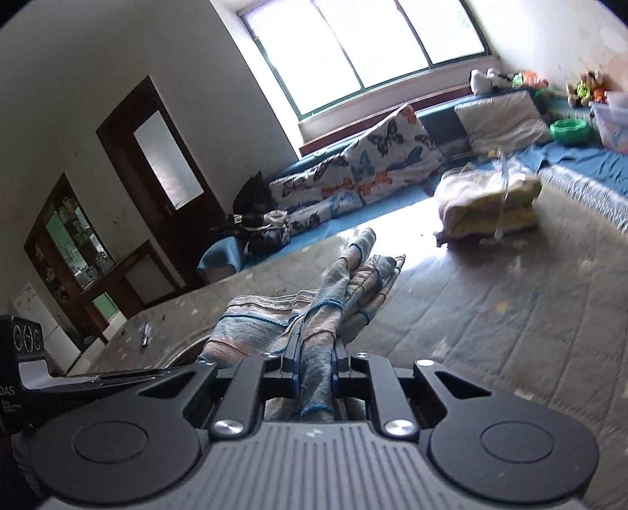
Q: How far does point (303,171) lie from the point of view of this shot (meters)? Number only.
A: 1.96
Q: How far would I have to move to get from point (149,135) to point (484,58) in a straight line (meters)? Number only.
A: 3.31
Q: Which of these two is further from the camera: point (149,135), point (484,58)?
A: point (149,135)
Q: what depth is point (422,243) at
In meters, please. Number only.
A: 0.40
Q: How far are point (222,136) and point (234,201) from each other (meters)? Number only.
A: 0.53
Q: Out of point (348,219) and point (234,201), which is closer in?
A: point (348,219)
